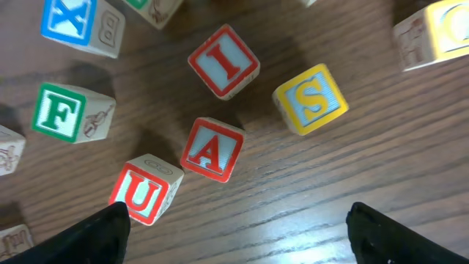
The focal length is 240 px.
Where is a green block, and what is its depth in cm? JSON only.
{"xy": [61, 103], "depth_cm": 14.1}
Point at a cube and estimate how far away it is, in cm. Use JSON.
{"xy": [74, 113], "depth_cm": 14.0}
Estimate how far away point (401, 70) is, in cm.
15.4
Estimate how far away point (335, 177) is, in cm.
16.2
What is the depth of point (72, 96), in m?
0.14
